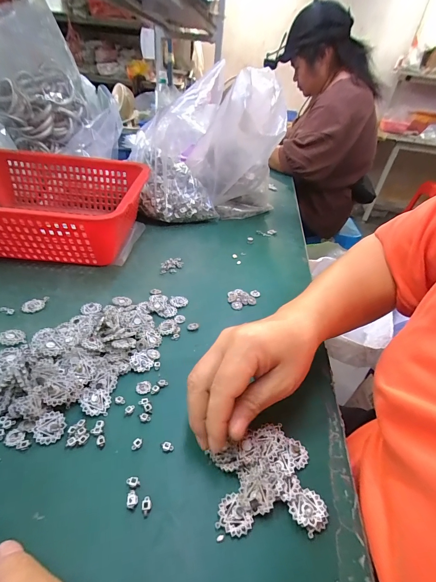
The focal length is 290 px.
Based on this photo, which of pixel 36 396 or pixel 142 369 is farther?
pixel 142 369

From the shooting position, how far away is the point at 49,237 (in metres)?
0.391

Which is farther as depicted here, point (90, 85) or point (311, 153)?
point (90, 85)

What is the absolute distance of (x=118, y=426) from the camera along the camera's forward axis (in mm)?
239

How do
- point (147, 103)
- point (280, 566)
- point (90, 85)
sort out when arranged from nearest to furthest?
point (280, 566) < point (90, 85) < point (147, 103)

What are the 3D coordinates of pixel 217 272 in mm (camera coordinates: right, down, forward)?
(-1, -29, 450)

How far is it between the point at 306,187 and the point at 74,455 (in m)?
1.002

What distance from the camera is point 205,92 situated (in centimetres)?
46.6

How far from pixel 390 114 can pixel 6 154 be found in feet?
7.850

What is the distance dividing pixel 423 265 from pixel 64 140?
0.690m

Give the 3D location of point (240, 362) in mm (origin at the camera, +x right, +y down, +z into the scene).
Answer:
(16, 50, 203)

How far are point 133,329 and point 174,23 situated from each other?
4.764 feet

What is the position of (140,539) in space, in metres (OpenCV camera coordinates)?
(-0.049, 0.156, 0.182)

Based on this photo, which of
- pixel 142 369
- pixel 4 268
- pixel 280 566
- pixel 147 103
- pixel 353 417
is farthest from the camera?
pixel 147 103

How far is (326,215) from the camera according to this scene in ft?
3.549

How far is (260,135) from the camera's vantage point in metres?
0.495

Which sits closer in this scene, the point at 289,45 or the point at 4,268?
the point at 4,268

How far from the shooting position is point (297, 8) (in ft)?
6.127

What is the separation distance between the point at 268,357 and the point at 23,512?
19.0 cm

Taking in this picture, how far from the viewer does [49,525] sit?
0.601 feet

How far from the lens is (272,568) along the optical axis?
0.584 ft

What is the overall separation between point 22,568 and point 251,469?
0.139m

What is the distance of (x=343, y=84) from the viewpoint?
845 mm
